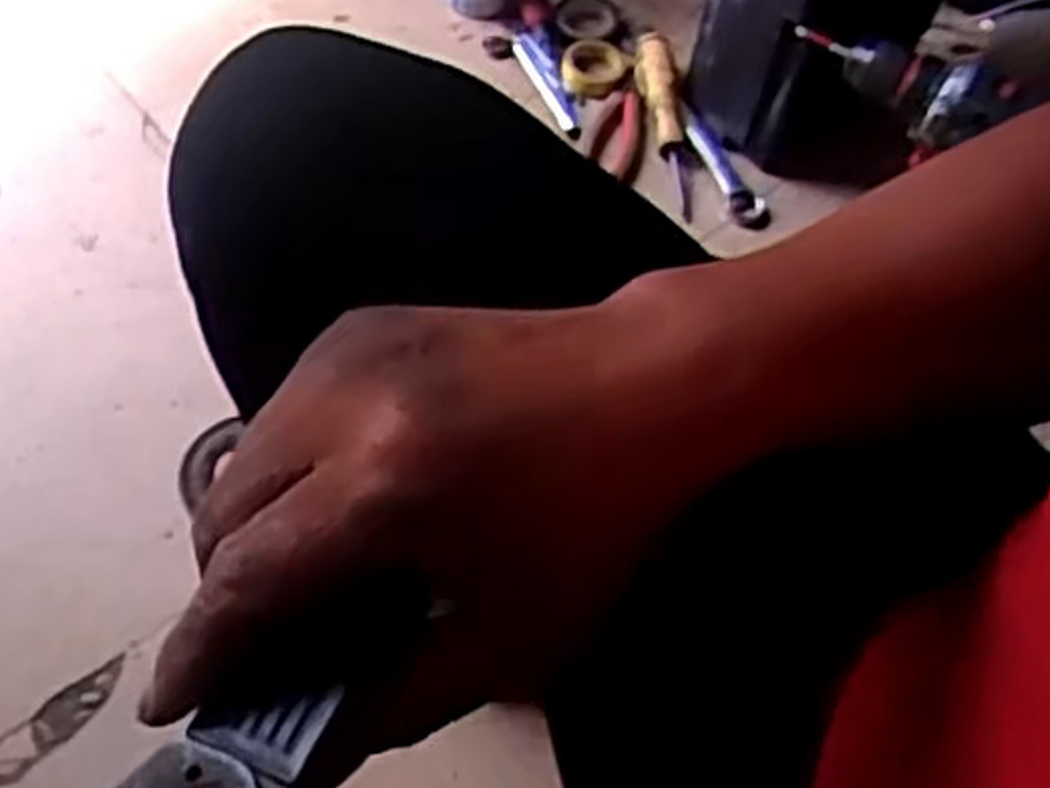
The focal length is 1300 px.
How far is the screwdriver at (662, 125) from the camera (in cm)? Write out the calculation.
Edges: (650, 30), (682, 218)
Physical span across the line of sight ≈ 16.7 cm
Apparent span = √((682 - 650)² + (218 - 30)²) = 191 px
Depth = focal length × physical span / apparent span = 1300 × 16.7 / 191 = 113.7 cm
